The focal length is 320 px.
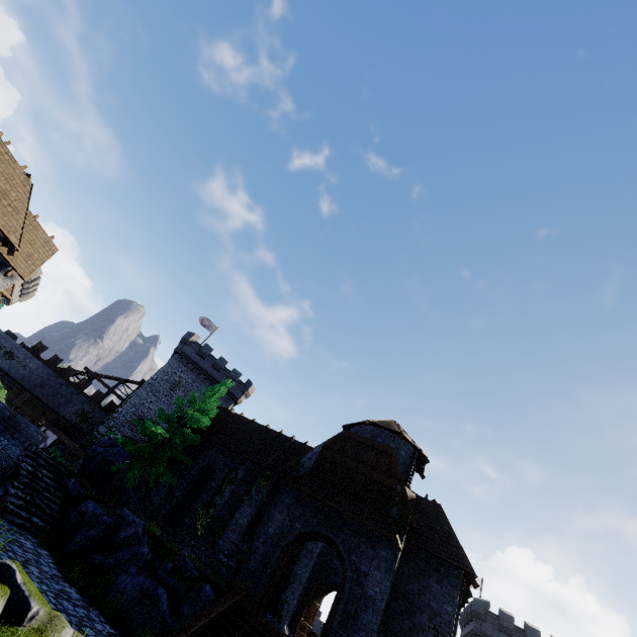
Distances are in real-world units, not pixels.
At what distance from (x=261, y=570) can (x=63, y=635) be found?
33.3 ft

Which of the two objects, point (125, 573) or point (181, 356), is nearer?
point (125, 573)

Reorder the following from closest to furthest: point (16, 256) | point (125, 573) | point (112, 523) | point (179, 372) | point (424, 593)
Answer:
1. point (125, 573)
2. point (112, 523)
3. point (424, 593)
4. point (16, 256)
5. point (179, 372)

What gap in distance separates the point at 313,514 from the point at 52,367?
118 feet

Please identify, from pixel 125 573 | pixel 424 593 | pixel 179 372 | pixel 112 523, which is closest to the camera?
pixel 125 573

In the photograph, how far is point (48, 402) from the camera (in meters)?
34.2

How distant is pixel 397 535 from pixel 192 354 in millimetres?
34553

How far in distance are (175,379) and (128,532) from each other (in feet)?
96.9

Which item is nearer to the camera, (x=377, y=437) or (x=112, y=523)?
(x=112, y=523)

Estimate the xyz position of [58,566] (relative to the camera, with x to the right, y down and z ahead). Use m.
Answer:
(-8.51, 8.12, 10.52)

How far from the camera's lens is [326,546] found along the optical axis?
24151 mm

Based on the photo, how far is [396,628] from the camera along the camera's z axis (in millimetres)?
14582

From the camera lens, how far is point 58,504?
1377cm

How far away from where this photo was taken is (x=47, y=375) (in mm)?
34884

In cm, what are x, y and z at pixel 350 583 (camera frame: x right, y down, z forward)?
(132, 1111, 1346)

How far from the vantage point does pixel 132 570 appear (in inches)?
424

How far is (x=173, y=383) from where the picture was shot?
39.9m

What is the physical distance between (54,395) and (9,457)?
2683 cm

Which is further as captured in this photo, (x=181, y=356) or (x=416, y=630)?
(x=181, y=356)

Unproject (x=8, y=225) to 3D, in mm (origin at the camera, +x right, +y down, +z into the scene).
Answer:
(-15697, -4653, 16386)

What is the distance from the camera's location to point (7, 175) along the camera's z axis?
16805 millimetres

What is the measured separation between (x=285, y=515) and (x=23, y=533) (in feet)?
33.3

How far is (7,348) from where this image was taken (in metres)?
33.7
